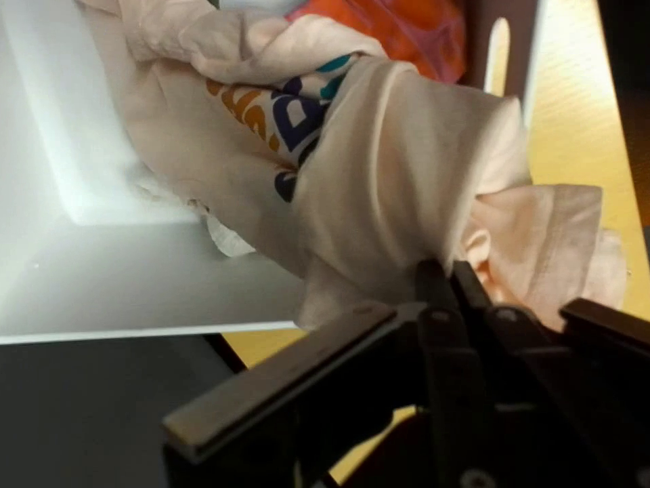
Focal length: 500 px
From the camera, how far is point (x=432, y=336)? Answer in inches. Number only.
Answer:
4.3
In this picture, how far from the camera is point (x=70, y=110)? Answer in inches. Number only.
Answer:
17.5
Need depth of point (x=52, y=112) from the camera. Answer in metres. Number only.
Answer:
0.446
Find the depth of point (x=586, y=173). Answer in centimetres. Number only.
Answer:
47.1
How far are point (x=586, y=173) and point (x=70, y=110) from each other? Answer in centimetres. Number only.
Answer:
47.7
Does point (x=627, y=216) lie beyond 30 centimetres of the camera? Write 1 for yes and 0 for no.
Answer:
1
